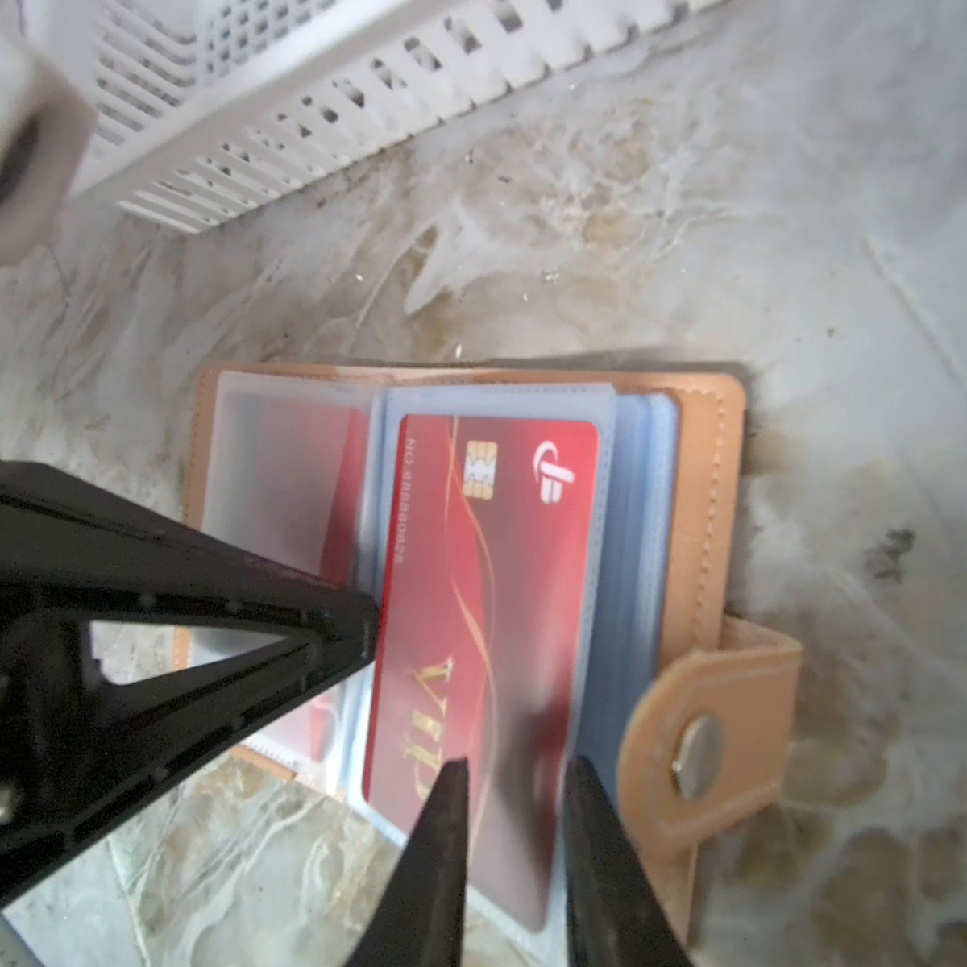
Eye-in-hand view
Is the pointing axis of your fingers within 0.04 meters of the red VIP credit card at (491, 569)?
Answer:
yep
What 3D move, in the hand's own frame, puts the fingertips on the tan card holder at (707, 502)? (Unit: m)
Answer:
right by 0.033 meters; up by 0.041 meters; forward by 0.023 meters
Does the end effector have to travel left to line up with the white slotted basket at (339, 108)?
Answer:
yep
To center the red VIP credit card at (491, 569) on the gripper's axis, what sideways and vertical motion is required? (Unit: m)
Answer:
left by 0.006 meters; up by 0.024 meters
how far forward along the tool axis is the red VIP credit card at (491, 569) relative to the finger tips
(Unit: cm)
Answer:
2.8 centimeters
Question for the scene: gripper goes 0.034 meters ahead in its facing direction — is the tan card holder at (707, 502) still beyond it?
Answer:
nope
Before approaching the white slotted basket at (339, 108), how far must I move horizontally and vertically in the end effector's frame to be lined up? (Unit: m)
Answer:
left by 0.041 meters; up by 0.103 meters
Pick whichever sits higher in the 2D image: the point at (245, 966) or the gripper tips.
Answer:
the gripper tips
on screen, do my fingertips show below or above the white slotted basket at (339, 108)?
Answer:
below
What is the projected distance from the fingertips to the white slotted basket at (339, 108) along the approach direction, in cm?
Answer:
8.0 centimeters
